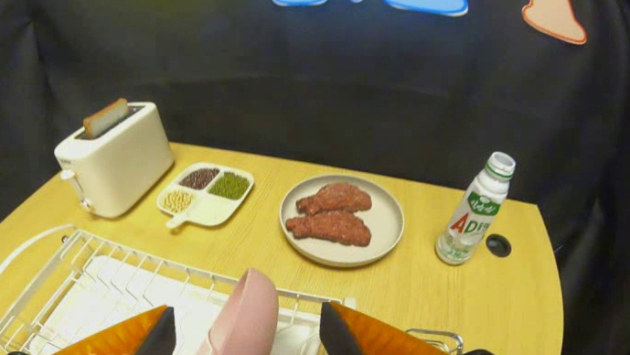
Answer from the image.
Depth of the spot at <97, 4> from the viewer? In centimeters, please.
46.3 centimeters
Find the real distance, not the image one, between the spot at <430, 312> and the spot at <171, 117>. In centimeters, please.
70.1 centimeters
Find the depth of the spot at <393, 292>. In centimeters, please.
35.4 centimeters
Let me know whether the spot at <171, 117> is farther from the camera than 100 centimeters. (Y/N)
N
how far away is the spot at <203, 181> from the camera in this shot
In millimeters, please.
540 millimeters
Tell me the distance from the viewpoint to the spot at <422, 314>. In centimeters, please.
32.2 centimeters
